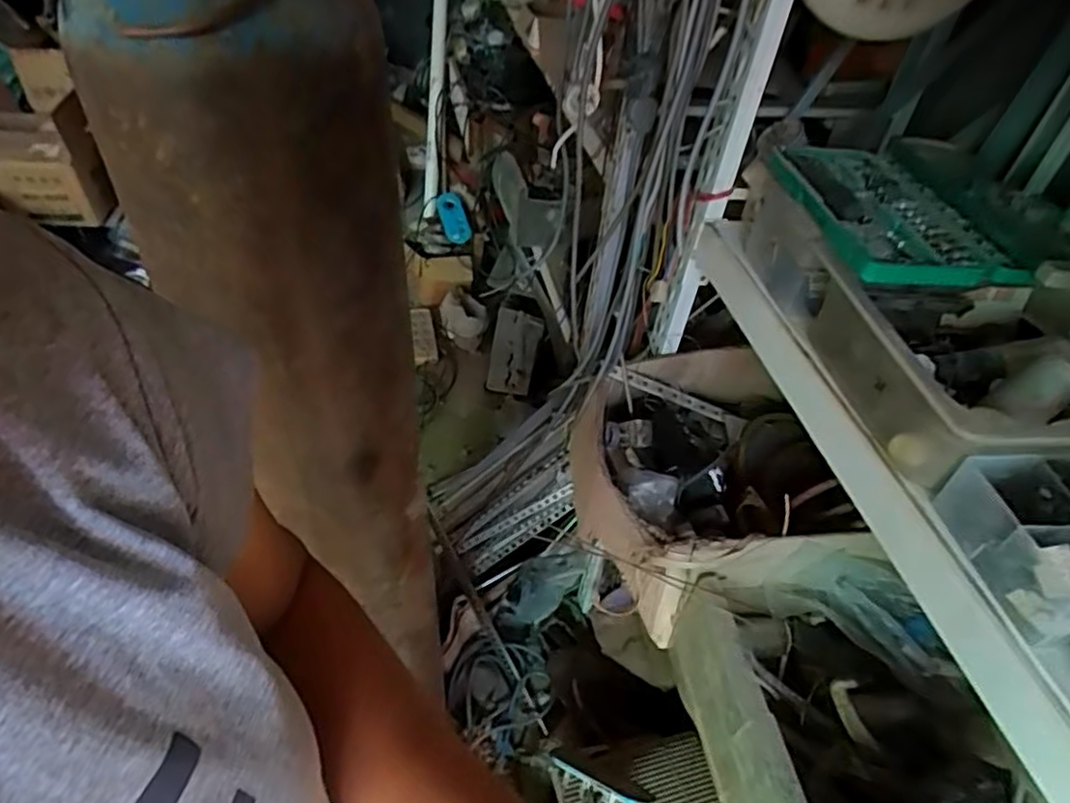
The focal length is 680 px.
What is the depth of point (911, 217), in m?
0.65
